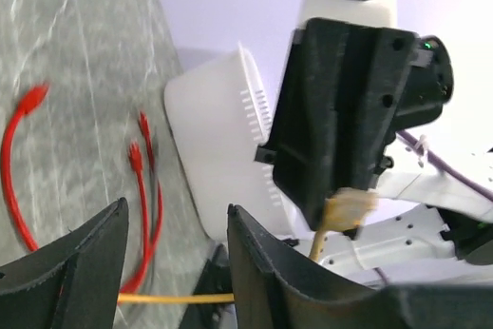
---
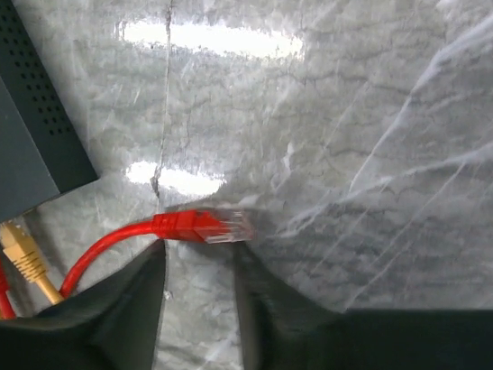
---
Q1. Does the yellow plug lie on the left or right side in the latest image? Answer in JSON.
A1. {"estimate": "left"}

